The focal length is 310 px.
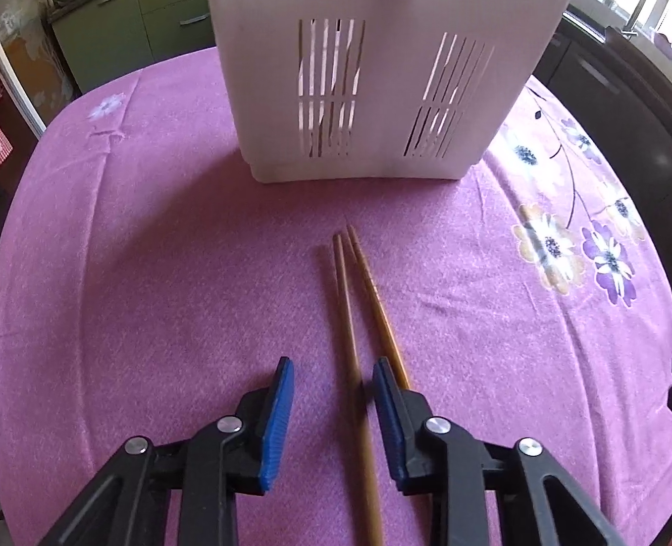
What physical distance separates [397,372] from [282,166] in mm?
116

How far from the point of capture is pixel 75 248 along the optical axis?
0.144m

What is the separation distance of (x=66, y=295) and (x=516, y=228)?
0.276 m

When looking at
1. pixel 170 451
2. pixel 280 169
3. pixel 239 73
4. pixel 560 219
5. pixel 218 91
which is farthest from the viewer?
pixel 218 91

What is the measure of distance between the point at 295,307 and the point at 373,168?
8.7 cm

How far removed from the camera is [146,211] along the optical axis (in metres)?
0.157

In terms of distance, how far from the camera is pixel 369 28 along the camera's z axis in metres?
0.086

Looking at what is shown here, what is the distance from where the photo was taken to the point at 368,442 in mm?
116

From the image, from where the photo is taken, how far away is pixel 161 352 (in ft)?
0.411

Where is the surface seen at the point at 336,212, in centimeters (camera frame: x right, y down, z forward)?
(0.0, -3.2, 16.3)

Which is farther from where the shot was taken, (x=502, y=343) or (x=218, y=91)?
(x=218, y=91)

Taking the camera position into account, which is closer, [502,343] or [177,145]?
[502,343]

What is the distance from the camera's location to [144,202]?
159 mm

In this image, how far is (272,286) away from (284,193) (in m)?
0.055

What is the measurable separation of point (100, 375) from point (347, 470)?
0.127 metres

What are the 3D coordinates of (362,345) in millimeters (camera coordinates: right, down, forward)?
(12, 32, 134)

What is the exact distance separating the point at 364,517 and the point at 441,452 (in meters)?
0.069

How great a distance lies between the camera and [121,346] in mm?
124

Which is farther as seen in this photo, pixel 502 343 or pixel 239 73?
pixel 502 343

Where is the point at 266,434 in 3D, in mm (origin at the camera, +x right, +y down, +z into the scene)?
(-19, 43, 74)

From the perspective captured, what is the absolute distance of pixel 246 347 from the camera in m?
0.130

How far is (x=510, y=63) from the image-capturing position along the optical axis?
3.79 inches

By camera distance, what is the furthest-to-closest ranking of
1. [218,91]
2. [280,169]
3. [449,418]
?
[218,91], [280,169], [449,418]
